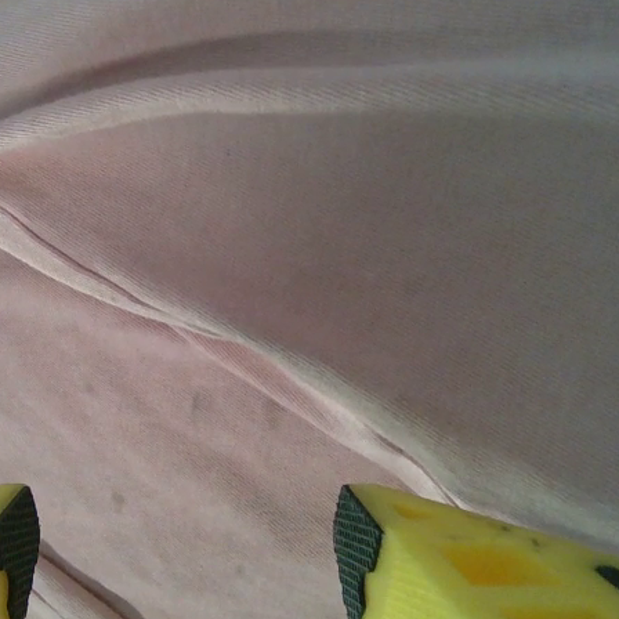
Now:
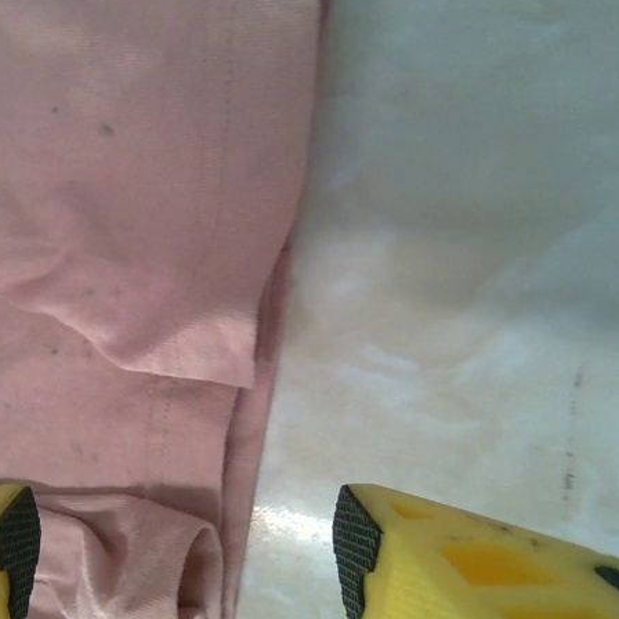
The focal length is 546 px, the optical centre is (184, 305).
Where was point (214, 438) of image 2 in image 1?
hidden
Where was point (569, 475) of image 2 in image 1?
out of view
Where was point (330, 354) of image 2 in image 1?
out of view
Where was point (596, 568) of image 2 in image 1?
on the gripper
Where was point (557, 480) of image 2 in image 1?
out of view
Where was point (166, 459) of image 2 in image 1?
hidden
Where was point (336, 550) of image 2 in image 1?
on the gripper
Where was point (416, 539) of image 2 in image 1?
on the gripper
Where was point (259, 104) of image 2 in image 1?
out of view
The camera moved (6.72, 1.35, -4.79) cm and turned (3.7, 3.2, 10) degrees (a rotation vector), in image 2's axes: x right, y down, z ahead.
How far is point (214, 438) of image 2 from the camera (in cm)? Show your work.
Same point in image 1: hidden, so can't triangulate
Depth by eye ≈ 15.5 cm
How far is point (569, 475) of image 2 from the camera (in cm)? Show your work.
Same point in image 1: out of view, so can't triangulate
Depth by eye ≈ 12.4 cm
